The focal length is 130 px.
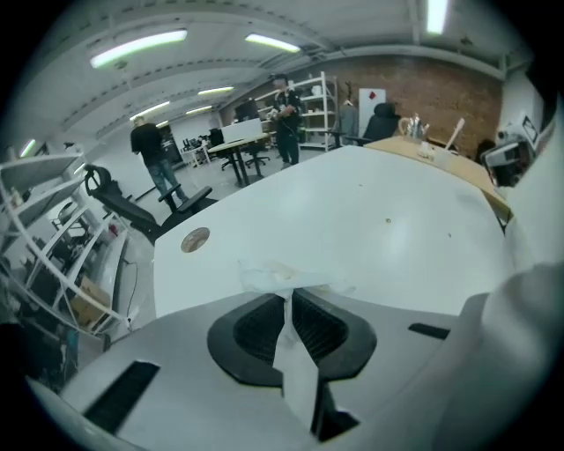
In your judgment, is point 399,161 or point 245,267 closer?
point 245,267

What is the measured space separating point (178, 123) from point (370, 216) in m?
6.869

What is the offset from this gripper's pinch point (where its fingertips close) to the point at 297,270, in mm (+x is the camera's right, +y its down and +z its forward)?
(5, -1, 32)

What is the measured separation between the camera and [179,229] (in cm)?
23.3

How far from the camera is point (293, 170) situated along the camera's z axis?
0.360 m

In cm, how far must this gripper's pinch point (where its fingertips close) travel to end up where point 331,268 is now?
5.2

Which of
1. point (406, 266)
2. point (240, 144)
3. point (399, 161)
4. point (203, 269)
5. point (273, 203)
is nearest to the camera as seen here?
point (406, 266)

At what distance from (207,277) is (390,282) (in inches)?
8.39

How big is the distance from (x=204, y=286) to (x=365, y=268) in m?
0.190

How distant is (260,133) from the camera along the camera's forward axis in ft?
5.480

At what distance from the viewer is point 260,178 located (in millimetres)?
2349

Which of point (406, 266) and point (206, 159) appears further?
point (206, 159)

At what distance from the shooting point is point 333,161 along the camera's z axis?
1.273 ft

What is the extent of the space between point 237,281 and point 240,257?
34 millimetres

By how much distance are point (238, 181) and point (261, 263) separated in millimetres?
2536

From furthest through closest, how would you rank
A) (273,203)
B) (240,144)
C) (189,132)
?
(189,132) → (240,144) → (273,203)

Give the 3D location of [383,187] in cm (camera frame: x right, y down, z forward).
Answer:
(21.4, -8.0, 24.6)

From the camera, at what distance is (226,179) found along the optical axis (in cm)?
271.6

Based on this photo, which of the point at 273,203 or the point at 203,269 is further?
the point at 273,203

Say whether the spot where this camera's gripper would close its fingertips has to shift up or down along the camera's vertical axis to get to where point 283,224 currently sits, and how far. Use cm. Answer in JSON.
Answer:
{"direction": "up", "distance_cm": 5.3}

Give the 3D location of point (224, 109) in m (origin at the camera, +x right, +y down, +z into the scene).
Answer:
(-2.552, -4.785, 4.252)

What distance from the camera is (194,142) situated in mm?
4119

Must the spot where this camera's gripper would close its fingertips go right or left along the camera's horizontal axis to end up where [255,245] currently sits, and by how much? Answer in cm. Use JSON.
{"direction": "left", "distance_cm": 4.9}

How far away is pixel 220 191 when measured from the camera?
2274mm

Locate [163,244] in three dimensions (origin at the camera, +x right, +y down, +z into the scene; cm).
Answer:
(-23.9, 4.0, 20.6)

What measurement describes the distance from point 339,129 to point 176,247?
3846mm

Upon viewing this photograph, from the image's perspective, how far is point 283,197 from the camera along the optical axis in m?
0.258
